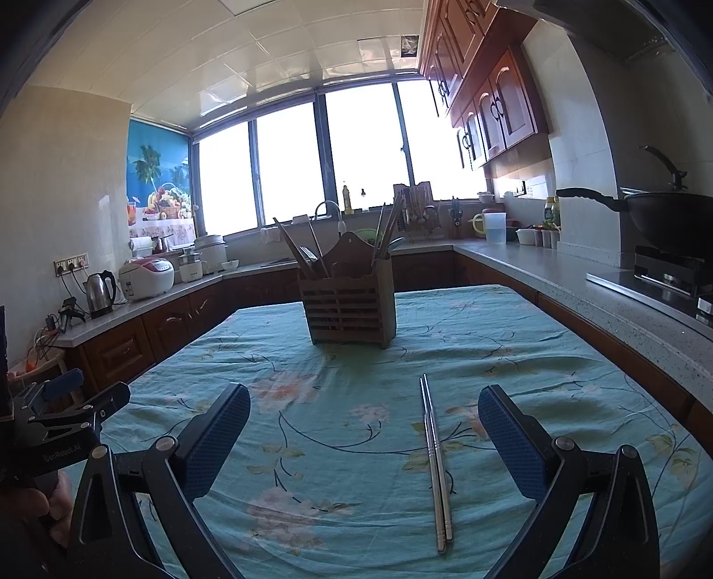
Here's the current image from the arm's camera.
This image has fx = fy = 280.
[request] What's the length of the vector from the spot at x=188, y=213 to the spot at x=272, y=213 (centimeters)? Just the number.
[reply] 86
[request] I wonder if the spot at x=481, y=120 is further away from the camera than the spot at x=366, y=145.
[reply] No
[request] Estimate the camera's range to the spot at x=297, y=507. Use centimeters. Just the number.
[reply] 16
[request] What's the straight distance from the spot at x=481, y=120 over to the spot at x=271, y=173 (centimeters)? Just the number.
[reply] 175
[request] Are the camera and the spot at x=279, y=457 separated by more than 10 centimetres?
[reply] Yes
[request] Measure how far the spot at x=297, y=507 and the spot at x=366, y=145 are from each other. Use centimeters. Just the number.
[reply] 232
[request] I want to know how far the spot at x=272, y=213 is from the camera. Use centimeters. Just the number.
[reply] 222
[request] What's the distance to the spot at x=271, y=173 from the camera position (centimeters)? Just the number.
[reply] 212
